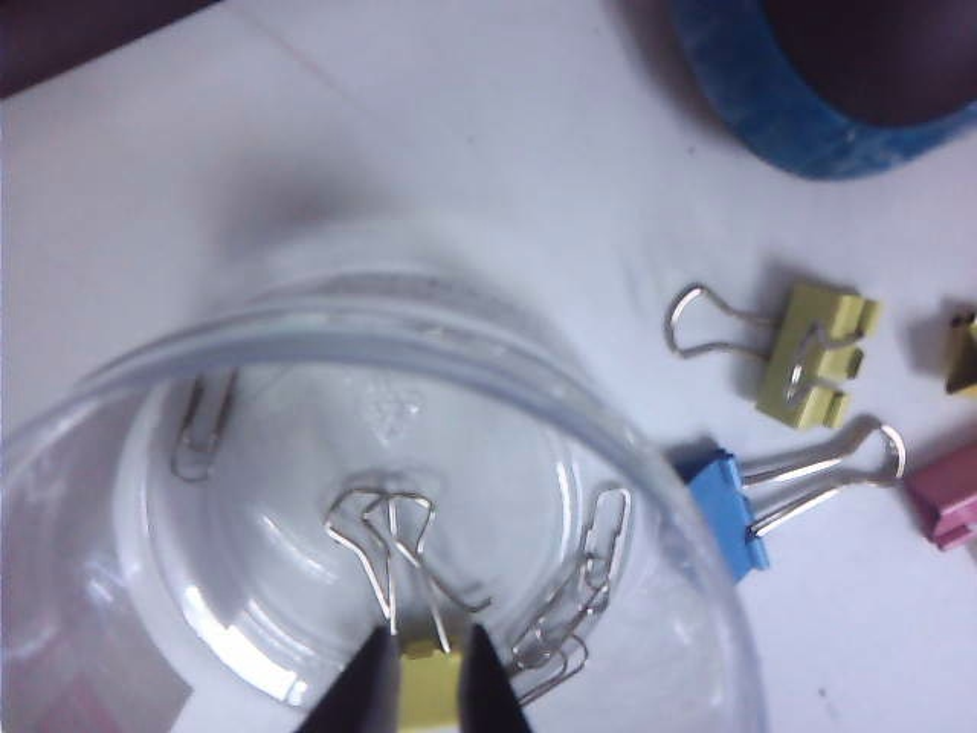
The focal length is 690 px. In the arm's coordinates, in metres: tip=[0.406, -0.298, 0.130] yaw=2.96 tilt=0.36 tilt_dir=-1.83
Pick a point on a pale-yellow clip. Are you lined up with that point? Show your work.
Pale-yellow clip: pixel (426, 687)
Going straight down, the gripper lands at: (448, 528)
Error right in the image: about -0.003 m
Error up in the image: about -0.027 m
Image right, in the arm's axes = (cos(yaw), sin(yaw)) = (cos(2.96), sin(2.96)) = (-0.984, 0.181)
Image up, in the arm's axes = (-sin(yaw), cos(yaw)) = (-0.181, -0.984)
Move = error right * image right + error up * image up = -0.003 * (-0.984, 0.181) + (-0.027) * (-0.181, -0.984) = (0.008, 0.026) m
Target = tip + move = (0.406, -0.298) + (0.008, 0.026) = (0.414, -0.272) m
Length of the move = sqrt(0.008^2 + 0.026^2) = 0.027 m
Lined up (within 0.02 m)? 0.027 >= 0.02, so no
